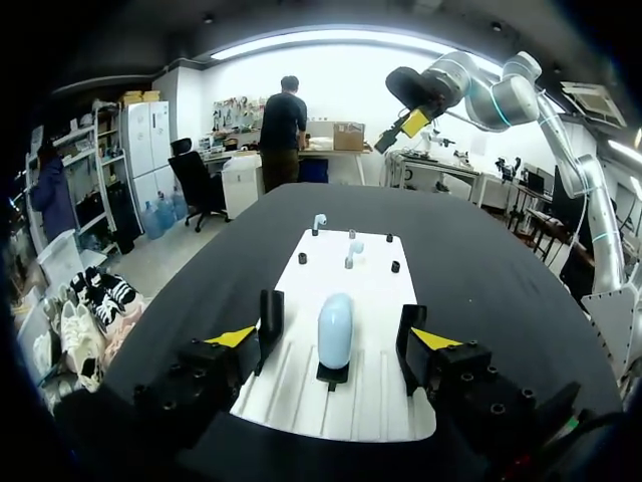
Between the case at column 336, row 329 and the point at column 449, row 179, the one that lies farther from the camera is the point at column 449, row 179.
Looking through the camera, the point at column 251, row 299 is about 0.2 m away.
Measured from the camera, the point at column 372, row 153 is 2.8 m away.
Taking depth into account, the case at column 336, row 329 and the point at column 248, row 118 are 3.5 m apart.
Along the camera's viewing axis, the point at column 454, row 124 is 2.3 m out.
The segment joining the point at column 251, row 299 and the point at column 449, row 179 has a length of 3.3 m.
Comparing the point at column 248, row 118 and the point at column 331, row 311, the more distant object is the point at column 248, row 118.
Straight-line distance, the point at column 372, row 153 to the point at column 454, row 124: 1.4 m.
